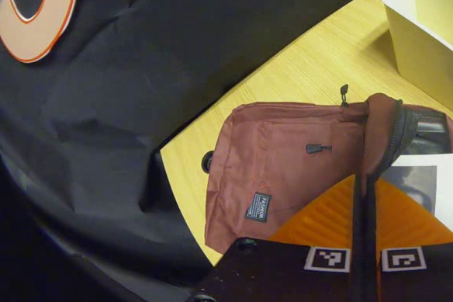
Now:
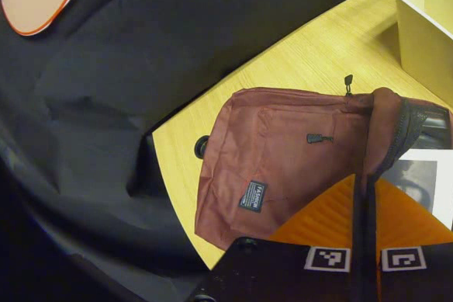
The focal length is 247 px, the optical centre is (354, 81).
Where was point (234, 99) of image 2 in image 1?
[234, 115]
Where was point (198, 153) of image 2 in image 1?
[205, 168]
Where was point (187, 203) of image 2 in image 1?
[197, 217]
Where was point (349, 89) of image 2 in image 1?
[344, 98]
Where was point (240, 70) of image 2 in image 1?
[240, 85]
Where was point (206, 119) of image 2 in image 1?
[211, 135]
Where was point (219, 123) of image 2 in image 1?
[222, 138]
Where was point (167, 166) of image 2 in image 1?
[177, 182]
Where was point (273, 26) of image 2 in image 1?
[269, 39]
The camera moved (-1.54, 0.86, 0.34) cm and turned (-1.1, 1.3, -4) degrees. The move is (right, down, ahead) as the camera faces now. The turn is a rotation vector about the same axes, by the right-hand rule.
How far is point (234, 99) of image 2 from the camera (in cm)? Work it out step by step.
Match in image 1: (234, 115)
Lens distortion: too large to triangulate
Depth ≈ 33.7 cm
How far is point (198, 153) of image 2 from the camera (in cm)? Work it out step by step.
Match in image 1: (205, 168)
Lens distortion: too large to triangulate
Depth ≈ 40.4 cm
